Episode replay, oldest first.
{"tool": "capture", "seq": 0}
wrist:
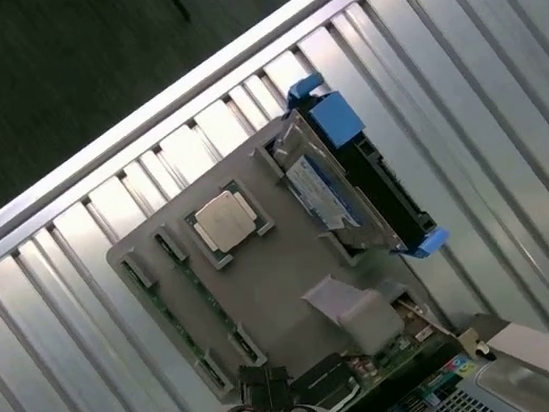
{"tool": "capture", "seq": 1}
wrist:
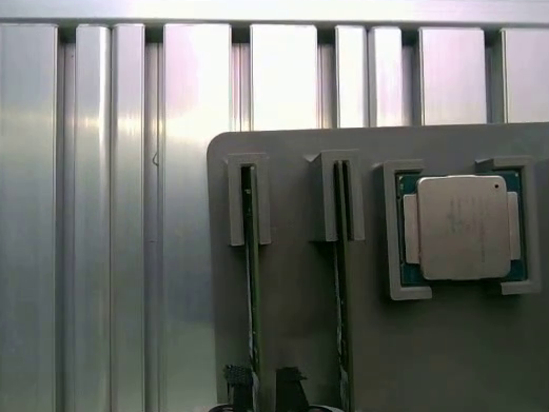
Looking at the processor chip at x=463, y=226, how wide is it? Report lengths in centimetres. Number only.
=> 3.7
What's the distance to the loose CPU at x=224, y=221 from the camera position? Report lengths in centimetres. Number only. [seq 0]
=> 35.8
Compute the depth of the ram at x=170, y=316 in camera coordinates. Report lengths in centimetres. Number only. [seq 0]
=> 35.7
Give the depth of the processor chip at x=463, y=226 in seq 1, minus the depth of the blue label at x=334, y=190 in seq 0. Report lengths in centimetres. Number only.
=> -9.2
